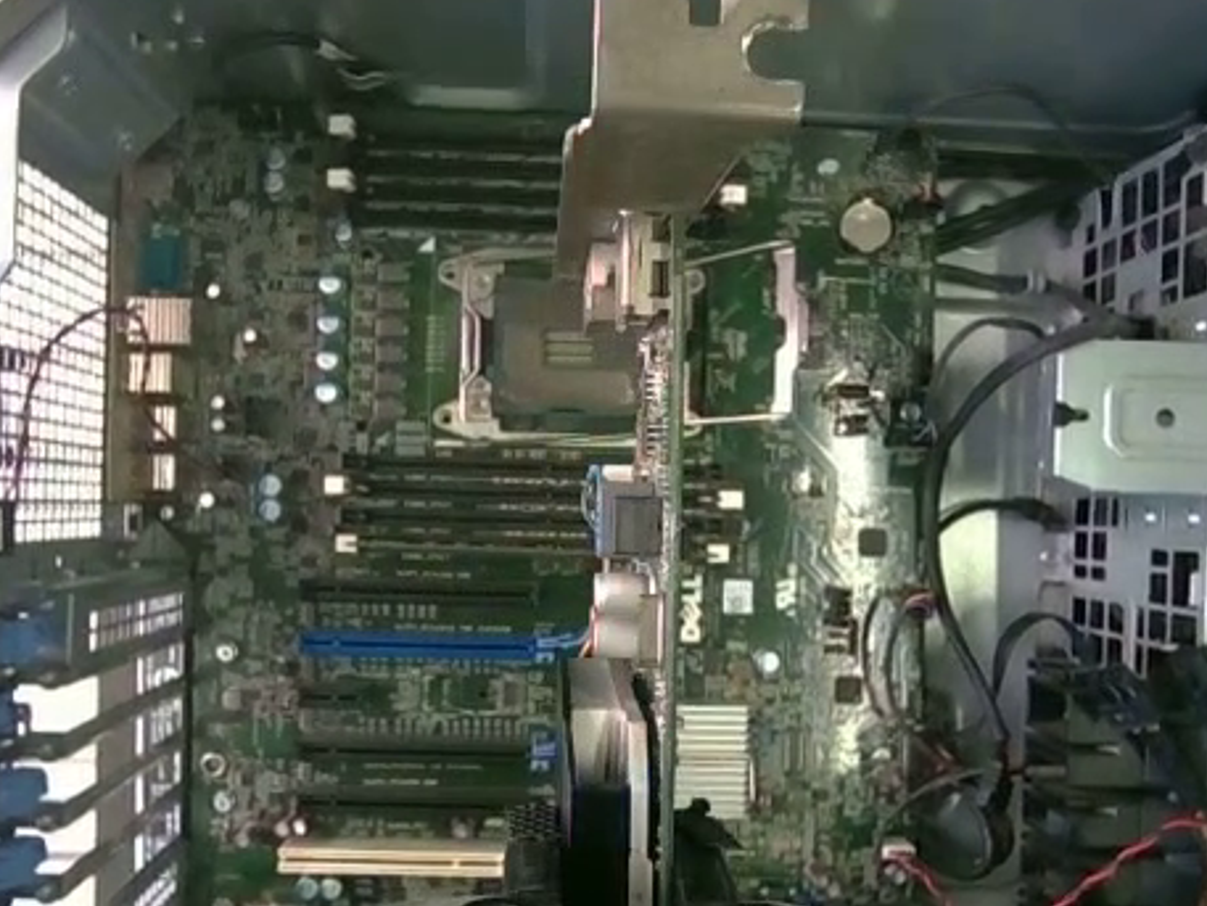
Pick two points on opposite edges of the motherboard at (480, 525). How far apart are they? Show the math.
Actual span ~ 28.7 cm
Endpoints: (175, 525), (915, 525)
Apparent span = 915 - 175 = 740 px
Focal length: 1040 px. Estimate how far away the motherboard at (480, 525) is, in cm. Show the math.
Distance = focal length * actual span / apparent span = 1040 * 28.7 / 740 = 40.3 cm
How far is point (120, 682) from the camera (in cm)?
33.2
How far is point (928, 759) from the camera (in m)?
0.408
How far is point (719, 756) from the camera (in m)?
0.402
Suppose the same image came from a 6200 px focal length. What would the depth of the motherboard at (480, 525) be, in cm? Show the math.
Distance = focal length * actual span / apparent span = 6200 * 28.7 / 740 = 240.5 cm
